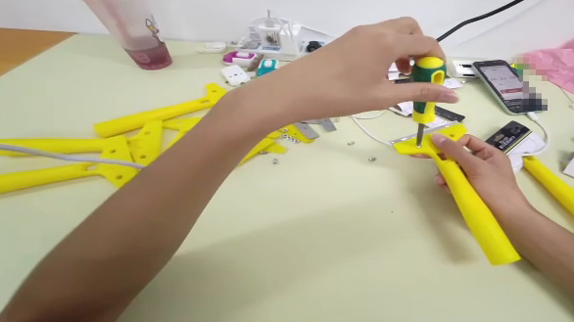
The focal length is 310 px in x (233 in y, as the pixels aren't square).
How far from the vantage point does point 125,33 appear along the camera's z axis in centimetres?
52.6

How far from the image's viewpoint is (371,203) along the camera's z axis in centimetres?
38.4

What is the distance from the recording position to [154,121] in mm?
484

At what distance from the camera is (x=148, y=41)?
54.4 cm

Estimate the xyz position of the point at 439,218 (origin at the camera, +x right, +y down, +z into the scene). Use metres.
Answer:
(0.180, 0.090, 0.363)

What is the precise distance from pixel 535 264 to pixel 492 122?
0.887 feet

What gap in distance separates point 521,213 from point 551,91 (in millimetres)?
391

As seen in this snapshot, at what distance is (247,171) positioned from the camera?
1.434ft

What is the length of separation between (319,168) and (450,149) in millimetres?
172

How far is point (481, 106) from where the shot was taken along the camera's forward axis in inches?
18.30

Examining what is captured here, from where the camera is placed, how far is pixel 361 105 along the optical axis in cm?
20.7

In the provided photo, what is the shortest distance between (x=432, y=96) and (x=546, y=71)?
0.498 meters

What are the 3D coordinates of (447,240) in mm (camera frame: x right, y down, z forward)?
(179, 118, 348)

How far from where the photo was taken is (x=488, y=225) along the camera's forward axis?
0.956 feet

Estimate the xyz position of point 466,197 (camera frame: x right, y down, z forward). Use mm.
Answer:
(185, 53, 306)

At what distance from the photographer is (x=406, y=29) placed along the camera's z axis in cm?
21.1
